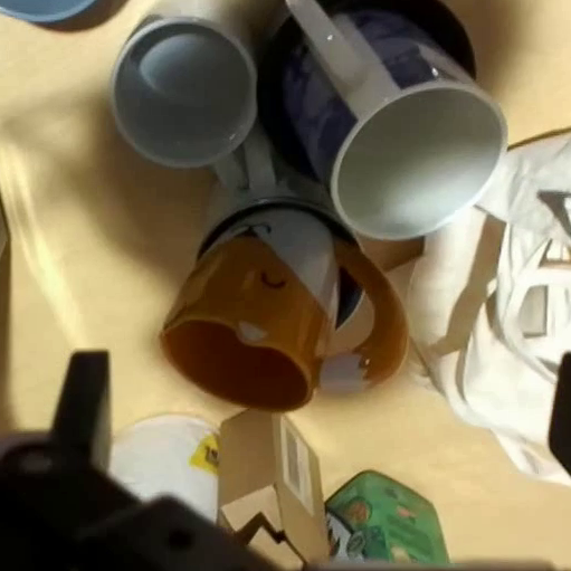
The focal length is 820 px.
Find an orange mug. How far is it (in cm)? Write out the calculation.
Pixel: (250, 323)
Edge pixels: (199, 260), (381, 381)
Span in the image = sqrt((381 - 199)**2 + (381 - 260)**2) = 219 px
Actual span ~ 11.0 cm
Depth = focal length * actual span / span in the image = 820 * 11.0 / 219 = 41.2 cm
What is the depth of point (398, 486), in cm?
63.6
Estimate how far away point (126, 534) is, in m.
0.092
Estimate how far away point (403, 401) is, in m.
0.610
